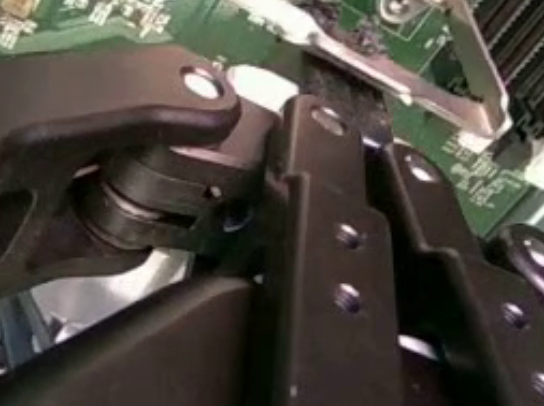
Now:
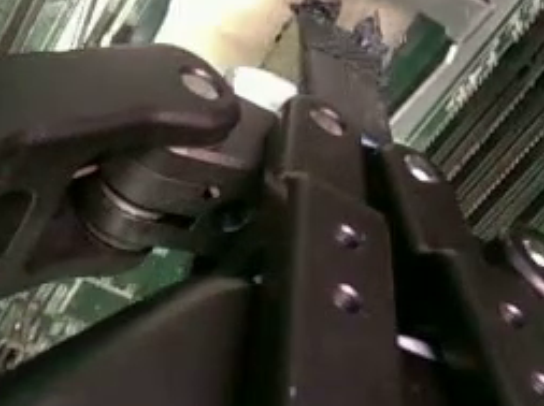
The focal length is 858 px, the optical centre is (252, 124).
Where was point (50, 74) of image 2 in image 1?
on the gripper
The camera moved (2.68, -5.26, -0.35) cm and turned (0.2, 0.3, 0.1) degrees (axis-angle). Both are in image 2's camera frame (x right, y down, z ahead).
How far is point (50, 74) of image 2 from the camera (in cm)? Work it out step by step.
In image 1: it moves with the camera, so can't triangulate
Depth by eye ≈ 9.9 cm
